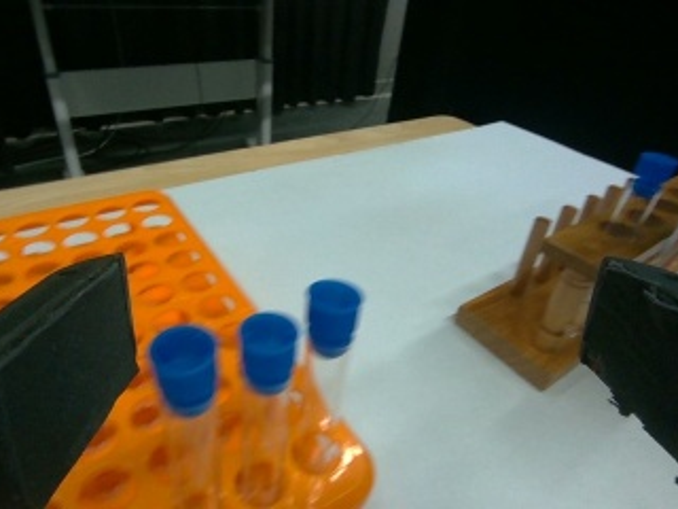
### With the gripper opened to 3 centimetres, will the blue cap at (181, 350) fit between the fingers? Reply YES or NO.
YES

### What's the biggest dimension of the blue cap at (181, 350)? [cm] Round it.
2

